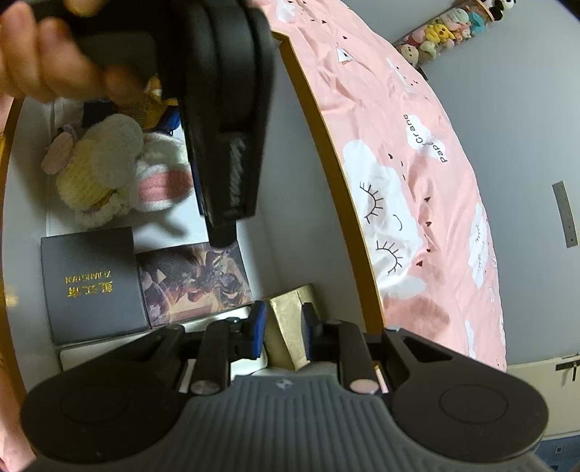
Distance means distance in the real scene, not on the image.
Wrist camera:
Straight-line distance, the spot at (491, 157) to the spot at (103, 155)? Tell me briefly. Answer: About 201.9 centimetres, straight-line.
Tell me the distance from the viewpoint to the spot at (491, 157). Tell me briefly. Answer: Looks like 137.1 centimetres.
Find the real distance, not the image one, between the spot at (264, 235) and the spot at (101, 151). Answer in a sentence. Answer: The distance is about 17.0 centimetres.
Which sits closer to the camera, the spot at (415, 105) or the spot at (103, 155), in this frame? Tell me briefly. Answer: The spot at (103, 155), by the look of it.
Check whether the distance from the camera to the spot at (264, 235) is below 10 centimetres. Return a boolean. Answer: false
If I'm looking through this camera, how far away is the spot at (369, 170)? Tell me briefly. Answer: About 36.8 centimetres from the camera.
